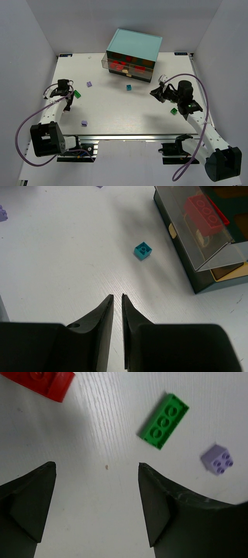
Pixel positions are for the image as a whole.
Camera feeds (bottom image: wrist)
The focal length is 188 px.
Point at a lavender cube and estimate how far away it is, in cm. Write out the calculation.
Position in the image: (216, 459)
Edge pixels: (206, 469), (228, 451)
Size in the image = √((228 − 206)² + (469 − 451)²) = 28 px
Actual size ≈ 4.1 cm
Depth = focal length × actual size ÷ size in the image = 188 × 4.1 ÷ 28 = 27.5 cm
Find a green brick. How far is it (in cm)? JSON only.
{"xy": [164, 421], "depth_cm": 23.2}
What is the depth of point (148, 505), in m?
0.112
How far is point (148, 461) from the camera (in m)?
0.255
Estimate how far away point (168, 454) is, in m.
0.260
